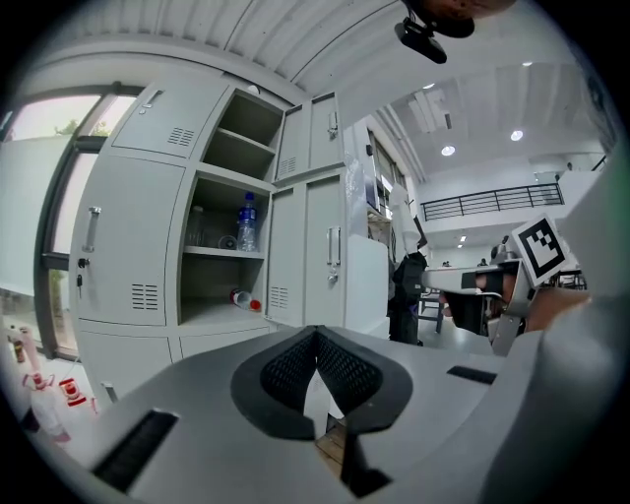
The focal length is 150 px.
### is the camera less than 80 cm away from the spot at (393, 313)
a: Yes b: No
b: No

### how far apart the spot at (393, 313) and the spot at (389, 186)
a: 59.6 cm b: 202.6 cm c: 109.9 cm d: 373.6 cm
d: 373.6 cm

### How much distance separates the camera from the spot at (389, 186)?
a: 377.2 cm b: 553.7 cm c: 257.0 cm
a: 377.2 cm

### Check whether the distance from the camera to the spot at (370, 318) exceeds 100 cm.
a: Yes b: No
b: No

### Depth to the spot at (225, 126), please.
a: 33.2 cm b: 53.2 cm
b: 53.2 cm

